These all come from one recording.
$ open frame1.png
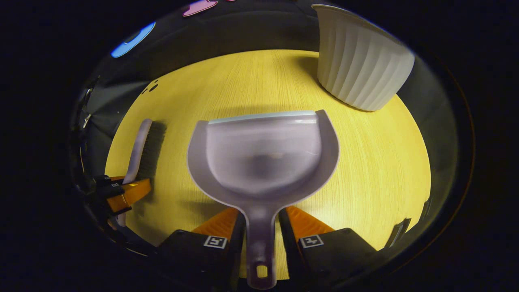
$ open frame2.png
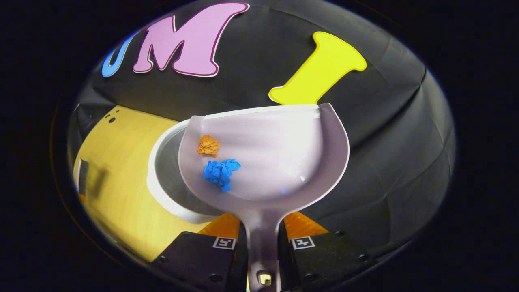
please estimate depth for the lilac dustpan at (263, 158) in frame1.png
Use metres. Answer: It's roughly 0.170 metres from the lens.
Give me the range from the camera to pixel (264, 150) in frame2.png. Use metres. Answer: It's 0.167 metres away.
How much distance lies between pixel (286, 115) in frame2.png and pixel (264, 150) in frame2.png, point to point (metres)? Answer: Roughly 0.060 metres in a straight line.
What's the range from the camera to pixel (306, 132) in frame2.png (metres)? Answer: The camera is 0.163 metres from pixel (306, 132) in frame2.png.
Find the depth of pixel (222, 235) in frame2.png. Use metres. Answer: Estimated at 0.074 metres.
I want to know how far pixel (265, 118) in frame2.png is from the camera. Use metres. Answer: 0.166 metres or so.
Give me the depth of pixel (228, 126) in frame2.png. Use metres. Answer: Looks like 0.174 metres.
